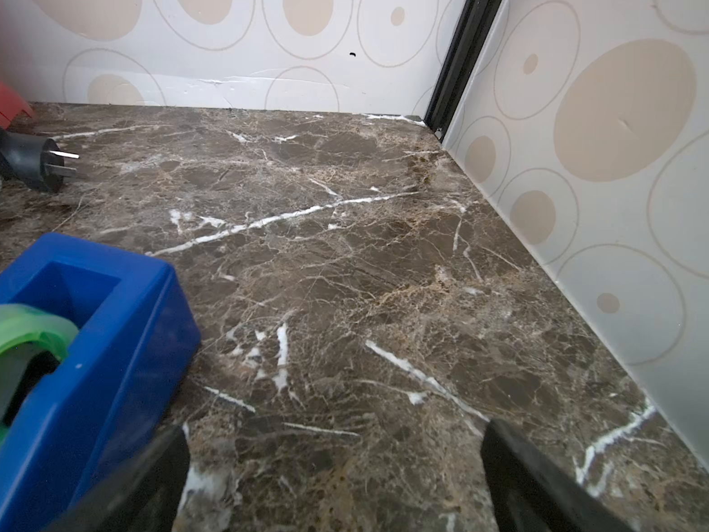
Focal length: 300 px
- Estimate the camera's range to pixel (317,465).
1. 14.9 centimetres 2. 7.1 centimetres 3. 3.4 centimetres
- 1
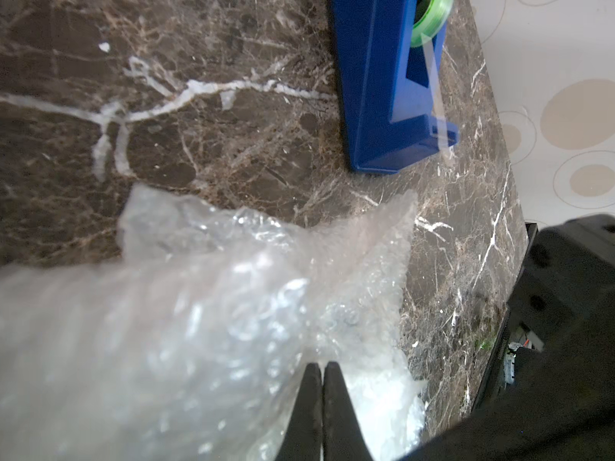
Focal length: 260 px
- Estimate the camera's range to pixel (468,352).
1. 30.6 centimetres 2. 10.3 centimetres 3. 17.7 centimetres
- 1
